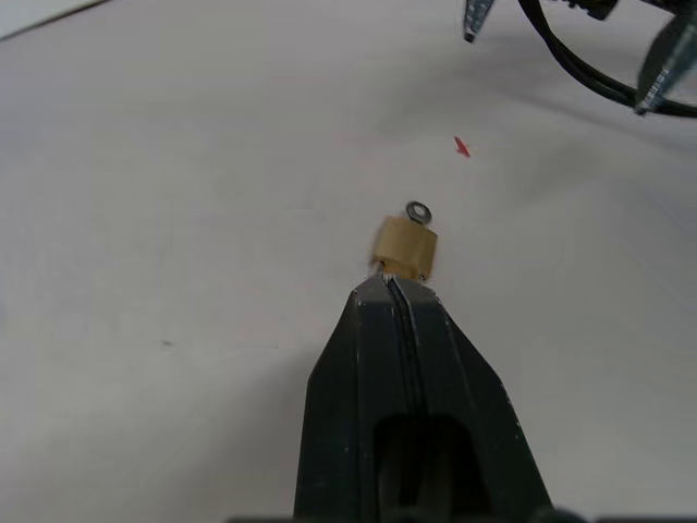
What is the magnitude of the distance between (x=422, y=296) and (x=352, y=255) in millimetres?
96

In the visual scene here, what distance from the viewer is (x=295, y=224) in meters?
0.175

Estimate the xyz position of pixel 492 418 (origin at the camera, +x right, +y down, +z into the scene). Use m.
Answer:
(0.020, 0.022, 0.061)

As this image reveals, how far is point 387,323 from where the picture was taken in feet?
0.236

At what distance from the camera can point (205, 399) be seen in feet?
0.421

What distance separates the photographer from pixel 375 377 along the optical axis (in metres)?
0.063

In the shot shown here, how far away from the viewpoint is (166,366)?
5.24 inches

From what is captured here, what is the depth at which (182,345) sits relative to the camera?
0.138m

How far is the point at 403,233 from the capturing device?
171 mm

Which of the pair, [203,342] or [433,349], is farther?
[203,342]

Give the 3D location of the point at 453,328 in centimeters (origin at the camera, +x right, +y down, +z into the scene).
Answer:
(1.8, 1.1, 7.3)

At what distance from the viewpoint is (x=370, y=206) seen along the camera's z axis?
18.9 cm

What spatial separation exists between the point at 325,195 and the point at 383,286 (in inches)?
4.32

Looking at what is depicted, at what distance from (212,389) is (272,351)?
2.2cm

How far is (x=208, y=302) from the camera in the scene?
14.8cm

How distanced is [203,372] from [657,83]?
0.600 feet

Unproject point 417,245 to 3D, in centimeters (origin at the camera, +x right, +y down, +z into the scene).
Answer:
(2.7, -0.7, 16.9)

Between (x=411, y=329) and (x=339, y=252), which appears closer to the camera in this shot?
(x=411, y=329)
